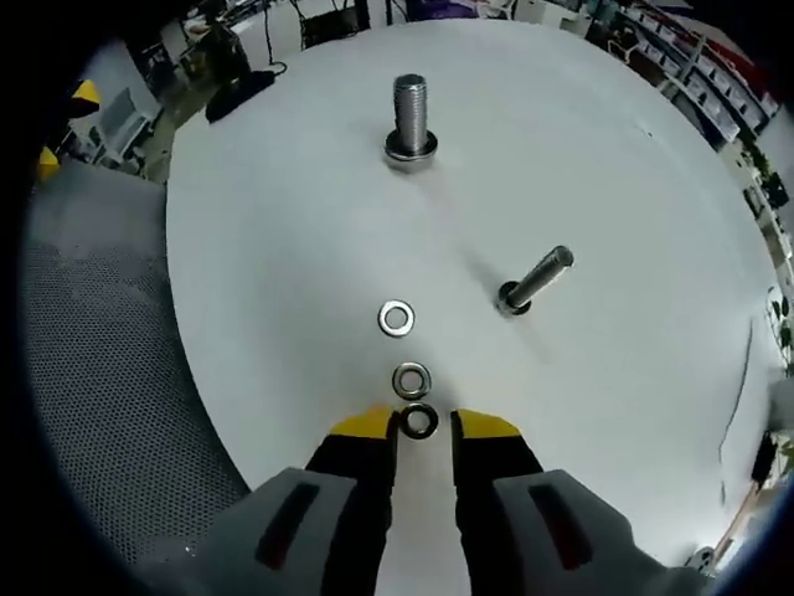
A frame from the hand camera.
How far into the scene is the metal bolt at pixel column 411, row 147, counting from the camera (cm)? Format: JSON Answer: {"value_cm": 14.8}
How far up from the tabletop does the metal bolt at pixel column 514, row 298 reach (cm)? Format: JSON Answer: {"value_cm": 5.9}
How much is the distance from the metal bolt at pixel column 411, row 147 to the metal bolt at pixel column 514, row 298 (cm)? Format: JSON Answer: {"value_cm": 11.2}
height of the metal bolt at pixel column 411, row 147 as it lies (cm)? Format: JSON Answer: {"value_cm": 6.6}
